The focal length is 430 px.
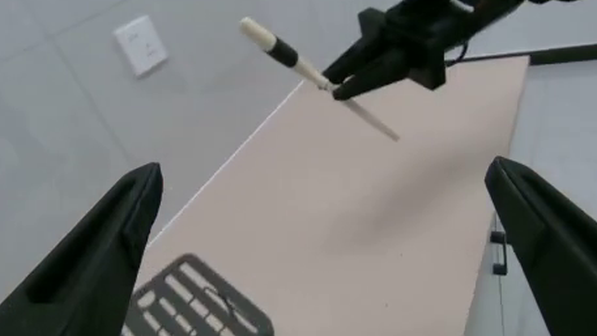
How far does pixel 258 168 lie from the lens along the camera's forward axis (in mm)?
958

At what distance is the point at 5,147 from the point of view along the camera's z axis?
61.7 centimetres

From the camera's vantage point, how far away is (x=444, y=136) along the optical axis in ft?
2.692

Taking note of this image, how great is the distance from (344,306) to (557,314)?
1.560ft

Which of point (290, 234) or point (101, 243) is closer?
point (101, 243)

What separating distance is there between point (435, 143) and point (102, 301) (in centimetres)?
78.4

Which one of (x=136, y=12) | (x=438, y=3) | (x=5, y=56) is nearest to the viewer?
(x=438, y=3)

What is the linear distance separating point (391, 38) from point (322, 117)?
0.665 meters

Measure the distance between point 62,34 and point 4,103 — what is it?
152 millimetres

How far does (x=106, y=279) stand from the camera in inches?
3.51

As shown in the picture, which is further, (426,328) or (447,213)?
(447,213)

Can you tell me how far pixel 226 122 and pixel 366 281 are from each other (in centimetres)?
59.8

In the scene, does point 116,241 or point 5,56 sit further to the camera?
point 5,56

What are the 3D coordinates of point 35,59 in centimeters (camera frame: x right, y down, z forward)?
(-40.4, -16.6, 66.3)

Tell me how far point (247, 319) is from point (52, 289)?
26.8 cm

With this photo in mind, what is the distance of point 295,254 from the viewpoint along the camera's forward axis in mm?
666

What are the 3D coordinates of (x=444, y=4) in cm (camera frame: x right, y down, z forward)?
(14.0, -15.5, 41.8)

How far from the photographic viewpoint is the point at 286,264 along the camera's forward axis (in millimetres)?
651

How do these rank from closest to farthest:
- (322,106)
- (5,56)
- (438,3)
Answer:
1. (438,3)
2. (5,56)
3. (322,106)

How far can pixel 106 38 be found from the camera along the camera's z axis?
77.0 cm

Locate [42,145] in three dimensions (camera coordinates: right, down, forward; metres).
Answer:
(-0.399, -0.034, 0.663)

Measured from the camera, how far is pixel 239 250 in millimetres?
720

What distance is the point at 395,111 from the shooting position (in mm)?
974
